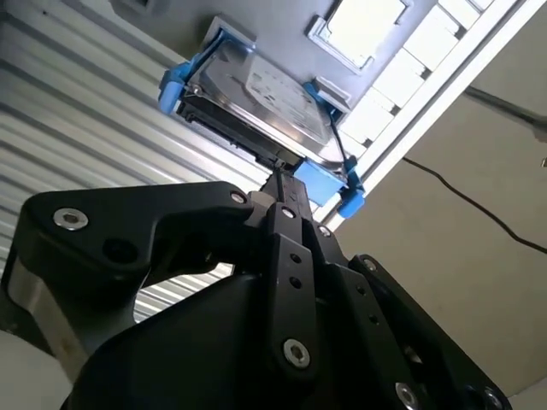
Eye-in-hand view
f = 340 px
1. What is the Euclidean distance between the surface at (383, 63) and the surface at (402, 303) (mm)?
approximately 247 mm
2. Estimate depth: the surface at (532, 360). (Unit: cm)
approximately 206.9 cm
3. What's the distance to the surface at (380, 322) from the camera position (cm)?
approximately 8.5 cm
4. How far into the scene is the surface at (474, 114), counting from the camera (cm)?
approximately 116.7 cm
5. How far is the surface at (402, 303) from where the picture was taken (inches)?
approximately 4.0 in
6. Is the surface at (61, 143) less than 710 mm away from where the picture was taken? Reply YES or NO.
YES
